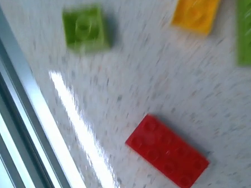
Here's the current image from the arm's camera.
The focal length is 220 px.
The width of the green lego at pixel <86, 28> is 3 cm.
